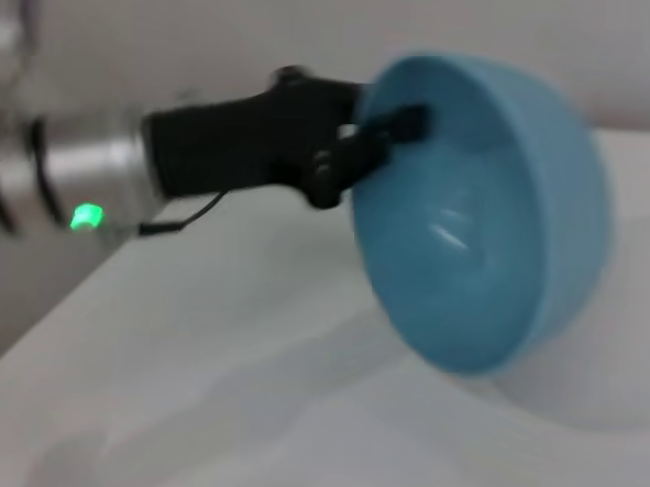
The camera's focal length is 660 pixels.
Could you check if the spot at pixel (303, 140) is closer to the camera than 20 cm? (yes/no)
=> No.
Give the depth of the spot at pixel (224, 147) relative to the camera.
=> 32.3 cm.
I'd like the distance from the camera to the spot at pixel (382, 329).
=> 46.7 cm.
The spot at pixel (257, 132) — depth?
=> 32.3 cm.
